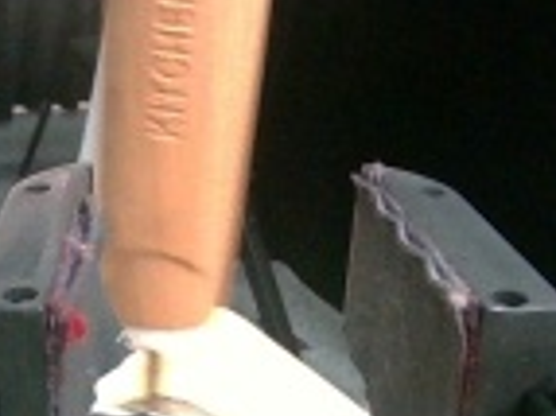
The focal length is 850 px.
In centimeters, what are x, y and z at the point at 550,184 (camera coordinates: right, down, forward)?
(37.3, -3.2, 125.0)

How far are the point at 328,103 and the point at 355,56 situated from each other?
0.10 meters

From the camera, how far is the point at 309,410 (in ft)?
2.04

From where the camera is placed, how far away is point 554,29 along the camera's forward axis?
1.22m

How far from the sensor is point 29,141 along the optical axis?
2266 mm

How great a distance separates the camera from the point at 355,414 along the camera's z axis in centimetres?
63.4

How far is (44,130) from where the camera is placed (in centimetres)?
230.5

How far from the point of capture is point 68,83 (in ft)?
7.83

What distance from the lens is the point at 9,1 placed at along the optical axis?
2141mm

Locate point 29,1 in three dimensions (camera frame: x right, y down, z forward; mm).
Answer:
(-663, -550, 2178)

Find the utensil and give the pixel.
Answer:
[192, 36]

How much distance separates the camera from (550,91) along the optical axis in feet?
4.04
